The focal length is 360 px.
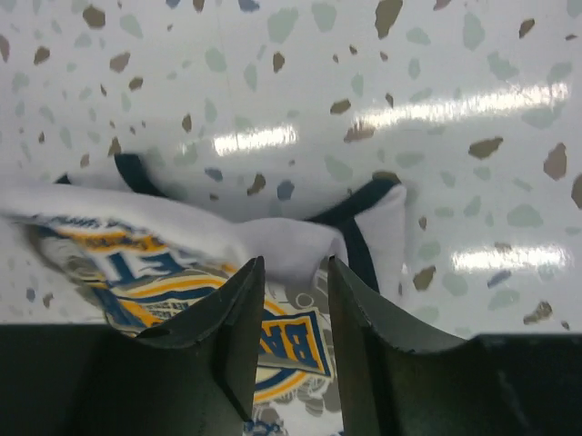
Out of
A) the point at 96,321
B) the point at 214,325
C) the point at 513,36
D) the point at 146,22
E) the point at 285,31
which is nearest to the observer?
the point at 214,325

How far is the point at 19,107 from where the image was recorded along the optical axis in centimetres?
30.7

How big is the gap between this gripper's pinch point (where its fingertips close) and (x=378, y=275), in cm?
11.4

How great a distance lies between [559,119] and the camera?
0.20 metres

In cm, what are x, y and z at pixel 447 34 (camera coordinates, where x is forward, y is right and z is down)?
(20.8, 8.8, -11.1)

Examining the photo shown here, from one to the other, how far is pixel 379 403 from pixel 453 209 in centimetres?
19.3

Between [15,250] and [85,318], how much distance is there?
0.10 m

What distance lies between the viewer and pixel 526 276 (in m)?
0.23

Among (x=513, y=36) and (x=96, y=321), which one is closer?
(x=513, y=36)

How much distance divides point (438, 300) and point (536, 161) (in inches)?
4.18

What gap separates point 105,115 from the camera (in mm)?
285

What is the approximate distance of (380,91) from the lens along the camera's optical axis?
225mm

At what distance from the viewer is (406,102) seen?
0.22 meters

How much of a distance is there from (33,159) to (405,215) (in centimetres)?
32.2

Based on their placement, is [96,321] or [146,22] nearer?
[146,22]

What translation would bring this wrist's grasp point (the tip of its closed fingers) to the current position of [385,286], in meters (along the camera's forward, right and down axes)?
(0.100, 0.062, 0.026)

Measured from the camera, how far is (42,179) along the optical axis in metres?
0.32

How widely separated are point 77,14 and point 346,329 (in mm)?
317

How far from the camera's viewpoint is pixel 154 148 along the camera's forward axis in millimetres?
279

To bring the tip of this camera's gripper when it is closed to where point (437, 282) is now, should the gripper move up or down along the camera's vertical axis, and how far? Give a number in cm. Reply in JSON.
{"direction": "down", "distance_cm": 2.2}

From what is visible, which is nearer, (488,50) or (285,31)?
(488,50)

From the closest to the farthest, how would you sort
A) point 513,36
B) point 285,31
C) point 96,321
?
point 513,36 → point 285,31 → point 96,321

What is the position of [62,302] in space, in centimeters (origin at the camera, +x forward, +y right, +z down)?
(34.6, -23.1, 7.7)

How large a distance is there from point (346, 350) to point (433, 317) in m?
0.18

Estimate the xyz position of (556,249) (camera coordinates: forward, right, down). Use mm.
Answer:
(218, 159, 16)

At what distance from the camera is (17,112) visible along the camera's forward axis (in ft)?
1.01

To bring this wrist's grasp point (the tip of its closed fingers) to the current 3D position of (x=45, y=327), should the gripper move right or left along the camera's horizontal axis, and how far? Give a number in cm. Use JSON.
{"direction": "left", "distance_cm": 2.3}
